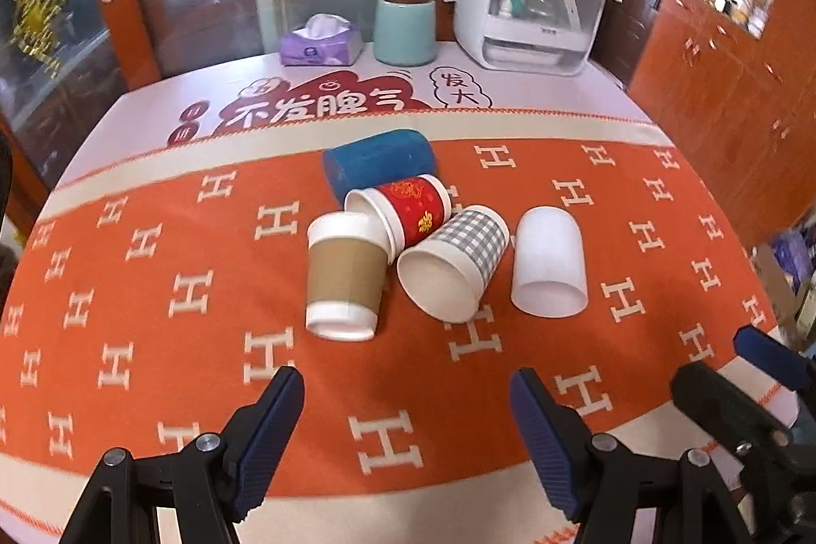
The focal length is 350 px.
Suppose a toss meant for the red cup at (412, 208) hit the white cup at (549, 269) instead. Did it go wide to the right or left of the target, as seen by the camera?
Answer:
Right.
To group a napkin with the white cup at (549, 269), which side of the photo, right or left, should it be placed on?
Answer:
Right.
